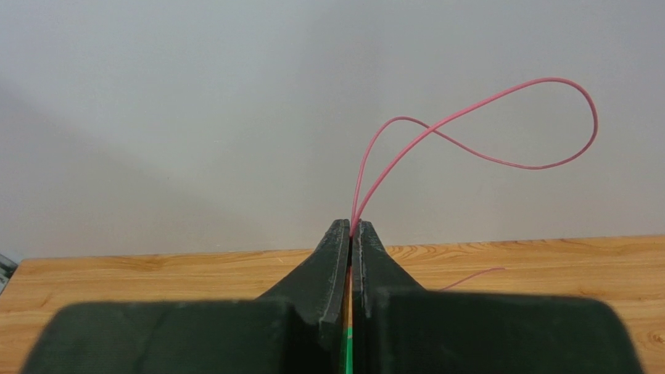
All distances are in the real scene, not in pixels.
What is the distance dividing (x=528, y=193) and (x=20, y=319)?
2.686ft

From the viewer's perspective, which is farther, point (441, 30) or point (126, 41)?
point (126, 41)

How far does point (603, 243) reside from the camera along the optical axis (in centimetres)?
57.5

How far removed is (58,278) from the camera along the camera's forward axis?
0.714m

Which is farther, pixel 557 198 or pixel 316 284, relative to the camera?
pixel 557 198

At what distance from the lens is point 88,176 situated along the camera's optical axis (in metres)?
0.545

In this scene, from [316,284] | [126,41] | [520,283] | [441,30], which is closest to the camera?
[316,284]

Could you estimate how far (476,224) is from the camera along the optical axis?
577 mm

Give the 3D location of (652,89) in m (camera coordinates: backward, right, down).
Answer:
(-0.376, 0.318, -0.097)

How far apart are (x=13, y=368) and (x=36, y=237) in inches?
7.95

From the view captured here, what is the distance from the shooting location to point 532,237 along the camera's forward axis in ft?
1.951

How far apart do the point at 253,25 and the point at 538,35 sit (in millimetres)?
255

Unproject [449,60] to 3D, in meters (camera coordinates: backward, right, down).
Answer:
(-0.371, 0.111, -0.119)

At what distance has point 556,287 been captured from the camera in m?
0.548

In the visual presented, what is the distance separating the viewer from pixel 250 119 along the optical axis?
0.447 m

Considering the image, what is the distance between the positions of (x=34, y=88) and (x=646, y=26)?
0.601 metres

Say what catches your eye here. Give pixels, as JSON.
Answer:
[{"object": "thin reddish-pink cable", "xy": [480, 141]}]

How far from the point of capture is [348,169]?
0.501 meters
